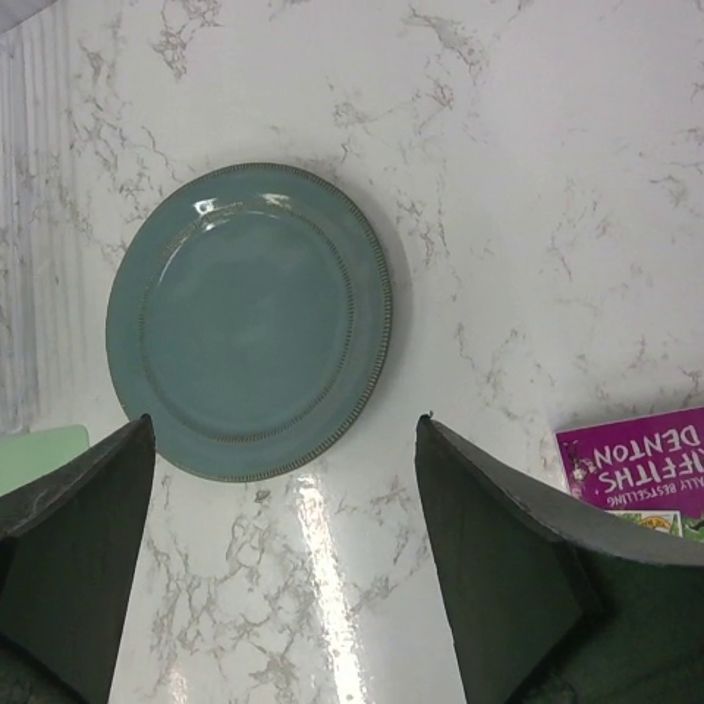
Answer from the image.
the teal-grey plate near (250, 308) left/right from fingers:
Left: 25 millimeters.
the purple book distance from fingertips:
238 millimeters.
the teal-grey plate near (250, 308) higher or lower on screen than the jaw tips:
Higher.
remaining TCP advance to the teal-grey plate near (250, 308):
203 millimeters.
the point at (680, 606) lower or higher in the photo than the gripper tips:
Lower.
